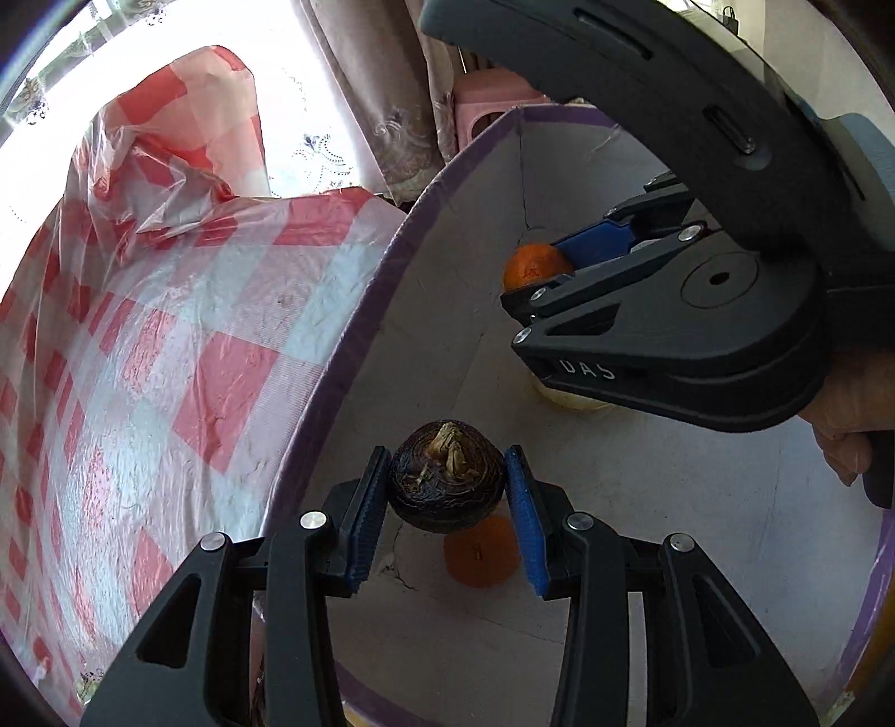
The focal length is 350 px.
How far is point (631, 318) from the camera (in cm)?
6.2
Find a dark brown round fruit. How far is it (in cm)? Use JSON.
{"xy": [446, 476], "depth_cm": 10.4}
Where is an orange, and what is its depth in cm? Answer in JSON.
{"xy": [480, 554], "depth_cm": 15.2}
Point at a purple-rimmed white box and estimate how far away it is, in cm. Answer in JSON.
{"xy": [362, 316], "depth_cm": 12.5}
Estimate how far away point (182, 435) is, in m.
0.125
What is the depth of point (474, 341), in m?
0.230
